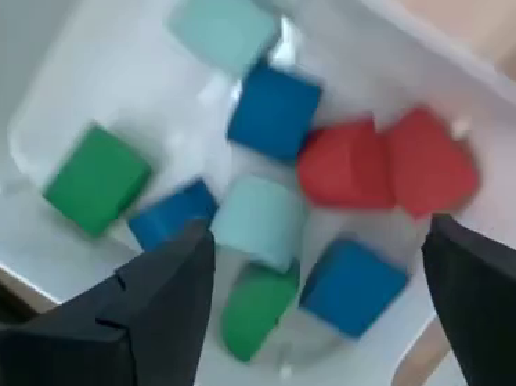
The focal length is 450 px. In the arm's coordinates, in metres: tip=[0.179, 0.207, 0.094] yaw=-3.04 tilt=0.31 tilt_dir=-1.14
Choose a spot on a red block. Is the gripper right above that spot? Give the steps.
Red block: at (342, 162)
Spot straight below the gripper: (321, 202)
Offset right in the picture ~ 0.008 m
Offset up in the picture ~ 0.016 m
Picture right, in the arm's axes = (cos(yaw), sin(yaw)) = (cos(-3.04), sin(-3.04)) = (-0.995, -0.101)
Picture up, in the arm's axes = (-sin(yaw), cos(yaw)) = (0.101, -0.995)
Move = offset right * picture right + offset up * picture up = 0.008 * (-0.995, -0.101) + 0.016 * (0.101, -0.995) = (-0.006, -0.017) m
Target = tip + move = (0.179, 0.207) + (-0.006, -0.017) = (0.173, 0.190) m
Distance to move = sqrt((-0.006)**2 + (-0.017)**2) = 0.018 m
Lined up (within 0.02 m)? 0.018 < 0.02, so yes
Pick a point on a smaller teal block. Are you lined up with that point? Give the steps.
Smaller teal block: at (224, 25)
Spot straight below the gripper: (321, 202)
Offset right in the picture ~ -0.040 m
Offset up in the picture ~ 0.072 m
Picture right, in the arm's axes = (cos(yaw), sin(yaw)) = (cos(-3.04), sin(-3.04)) = (-0.995, -0.101)
Picture up, in the arm's axes = (-sin(yaw), cos(yaw)) = (0.101, -0.995)
Move = offset right * picture right + offset up * picture up = -0.040 * (-0.995, -0.101) + 0.072 * (0.101, -0.995) = (0.047, -0.068) m
Target = tip + move = (0.179, 0.207) + (0.047, -0.068) = (0.226, 0.139) m
Distance to move = sqrt(0.047**2 + (-0.068)**2) = 0.083 m
Lined up (within 0.02 m)? 0.083 >= 0.02, so no
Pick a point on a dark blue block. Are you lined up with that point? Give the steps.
Dark blue block: at (157, 224)
Spot straight below the gripper: (321, 202)
Offset right in the picture ~ -0.067 m
Offset up in the picture ~ -0.010 m
Picture right, in the arm's axes = (cos(yaw), sin(yaw)) = (cos(-3.04), sin(-3.04)) = (-0.995, -0.101)
Picture up, in the arm's axes = (-sin(yaw), cos(yaw)) = (0.101, -0.995)
Move = offset right * picture right + offset up * picture up = -0.067 * (-0.995, -0.101) + (-0.010) * (0.101, -0.995) = (0.066, 0.017) m
Target = tip + move = (0.179, 0.207) + (0.066, 0.017) = (0.245, 0.224) m
Distance to move = sqrt(0.066**2 + 0.017**2) = 0.068 m
Lined up (within 0.02 m)? 0.068 >= 0.02, so no
